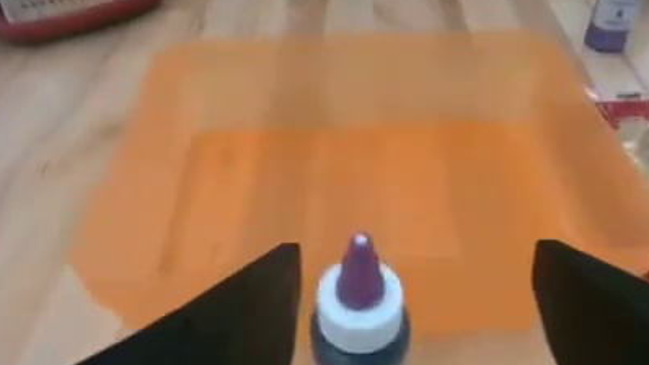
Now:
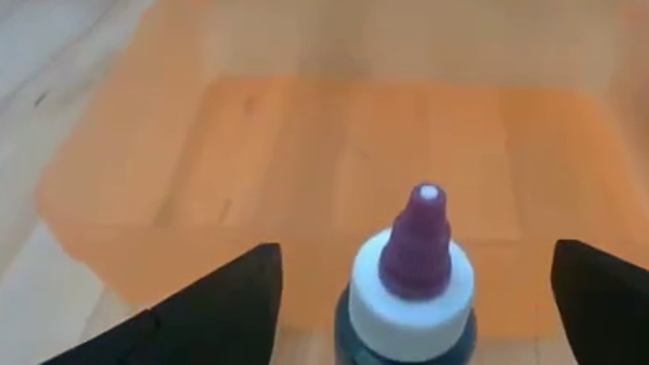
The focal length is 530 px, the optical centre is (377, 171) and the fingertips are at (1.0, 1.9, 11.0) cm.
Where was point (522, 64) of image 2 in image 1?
[456, 101]
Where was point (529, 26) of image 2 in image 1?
[458, 71]
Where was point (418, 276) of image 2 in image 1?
[361, 295]
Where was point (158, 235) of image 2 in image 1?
[163, 279]
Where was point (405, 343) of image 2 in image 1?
[357, 340]
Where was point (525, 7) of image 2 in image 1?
[454, 56]
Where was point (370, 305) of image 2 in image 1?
[332, 317]
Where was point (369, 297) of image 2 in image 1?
[330, 311]
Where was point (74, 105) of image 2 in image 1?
[74, 170]
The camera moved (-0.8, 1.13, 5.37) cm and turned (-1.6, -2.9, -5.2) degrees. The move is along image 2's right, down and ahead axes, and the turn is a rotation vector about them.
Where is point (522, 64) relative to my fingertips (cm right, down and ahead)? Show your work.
In image 1: (456, 101)
Lens distortion: small
Without the rotation = (456, 101) rotated by (1.6, 2.9, 5.2) degrees = (491, 94)
Disparity in x = 491 - 522 = -31 px
Pixels from centre = 491 - 377 = 114 px
Depth = (focal length · move right - pixels from centre · move ahead) / disparity = (530 · (-0.8) - 114 · 5.37) / (-31) = (-424 - 612.18) / (-31) = -1036.18 / (-31) = 33.4 cm
Right of the camera = (x - centre x) · depth / focal length = (522 - 377) · 33.4 / 530 = 9.1 cm
Down from the camera = (y - centre y) · depth / focal length = (64 - 171) · 33.4 / 530 = -6.7 cm
Offset = (right, down, depth) - fingertips = (9.1, -6.7, 33.4) - (1.0, 1.9, 11.0) = (8.1, -8.6, 22.4) cm
Between the fingers? no
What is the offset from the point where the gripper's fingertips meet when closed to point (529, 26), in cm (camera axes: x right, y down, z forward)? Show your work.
In image 1: (458, 71)
Lens distortion: small
Without the rotation = (458, 71) rotated by (1.6, 2.9, 5.2) degrees = (496, 64)
Disparity in y = 64 - 26 = 38 px
Pixels from centre = 64 - 171 = -107 px
Depth = (focal length · move down - pixels from centre · move ahead) / disparity = (530 · 1.13 - (-107) · 5.37) / 38 = (598.9 - (-574.59)) / 38 = 1173.49 / 38 = 30.9 cm
Right of the camera = (x - centre x) · depth / focal length = (529 - 377) · 30.9 / 530 = 8.9 cm
Down from the camera = (y - centre y) · depth / focal length = (26 - 171) · 30.9 / 530 = -8.5 cm
Offset = (right, down, depth) - fingertips = (8.9, -8.5, 30.9) - (1.0, 1.9, 11.0) = (7.9, -10.4, 19.9) cm
Between the fingers? no
